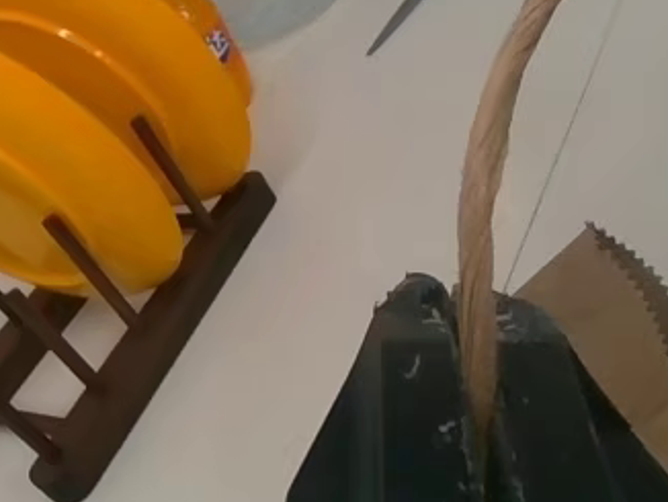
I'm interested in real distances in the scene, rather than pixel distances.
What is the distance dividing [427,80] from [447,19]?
76 mm

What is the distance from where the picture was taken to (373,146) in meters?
0.48

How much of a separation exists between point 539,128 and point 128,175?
0.21 meters

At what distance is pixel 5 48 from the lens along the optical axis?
0.39 meters

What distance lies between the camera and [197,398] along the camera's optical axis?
1.277 feet

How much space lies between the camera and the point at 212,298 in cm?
43.6

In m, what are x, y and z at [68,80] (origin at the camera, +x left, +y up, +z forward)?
(0.128, 0.082, 0.397)

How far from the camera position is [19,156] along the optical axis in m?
0.34

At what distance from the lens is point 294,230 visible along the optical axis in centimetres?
45.4

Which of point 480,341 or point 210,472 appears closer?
point 480,341

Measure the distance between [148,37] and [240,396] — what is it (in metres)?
0.17

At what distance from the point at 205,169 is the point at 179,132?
0.03 meters

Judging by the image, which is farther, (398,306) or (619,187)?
(619,187)

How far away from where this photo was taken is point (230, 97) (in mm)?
399

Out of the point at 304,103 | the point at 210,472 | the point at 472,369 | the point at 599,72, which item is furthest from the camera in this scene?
the point at 304,103

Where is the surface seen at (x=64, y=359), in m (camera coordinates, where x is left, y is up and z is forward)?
(0.122, -0.050, 0.377)

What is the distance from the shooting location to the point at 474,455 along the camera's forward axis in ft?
0.21

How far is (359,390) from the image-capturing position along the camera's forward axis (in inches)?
2.77

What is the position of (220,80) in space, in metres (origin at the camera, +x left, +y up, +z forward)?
(0.054, 0.081, 0.391)

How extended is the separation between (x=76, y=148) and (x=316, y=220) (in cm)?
15.1

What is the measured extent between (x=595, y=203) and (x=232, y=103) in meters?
0.18

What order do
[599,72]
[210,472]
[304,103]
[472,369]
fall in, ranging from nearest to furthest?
[472,369] → [210,472] → [599,72] → [304,103]

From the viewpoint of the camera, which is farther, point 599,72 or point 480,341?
point 599,72
